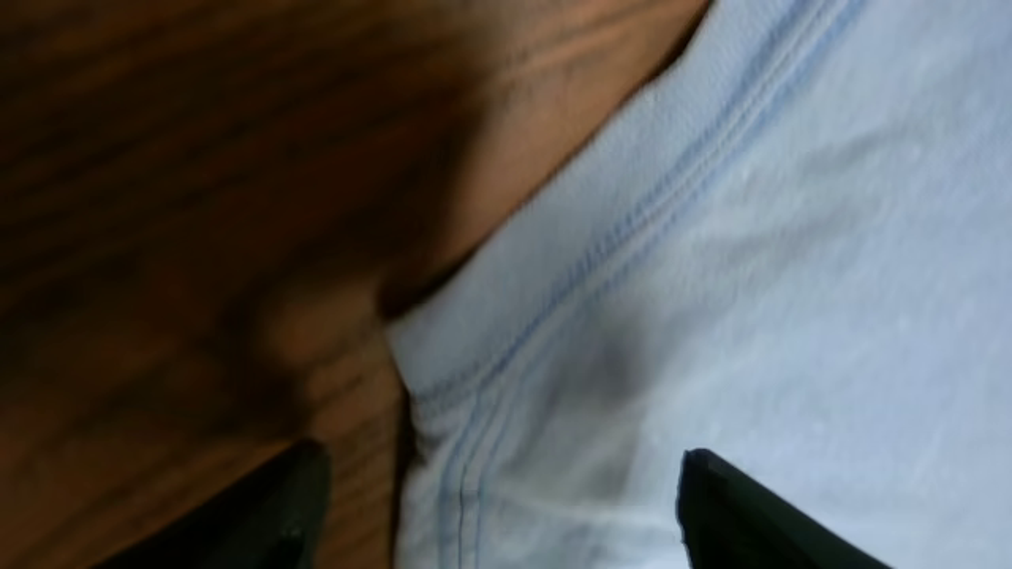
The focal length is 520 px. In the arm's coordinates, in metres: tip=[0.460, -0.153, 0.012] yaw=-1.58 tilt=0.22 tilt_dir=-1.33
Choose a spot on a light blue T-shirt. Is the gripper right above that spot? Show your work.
Light blue T-shirt: at (736, 299)
Where the gripper would land: (486, 410)
Error right in the image ≈ 0.057 m
Error up in the image ≈ 0.023 m
Image right, in the arm's axes = (cos(yaw), sin(yaw)) = (cos(-1.58), sin(-1.58)) = (-0.009, -1.000)
Image up, in the arm's axes = (-sin(yaw), cos(yaw)) = (1.000, -0.009)
Move = error right * image right + error up * image up = 0.057 * (-0.009, -1.000) + 0.023 * (1.000, -0.009) = (0.022, -0.057) m
Target = tip + move = (0.460, -0.153) + (0.022, -0.057) = (0.482, -0.210) m
Length of the move = sqrt(0.022^2 + (-0.057)^2) = 0.061 m
Lined up (within 0.02 m)? 0.061 >= 0.02, so no
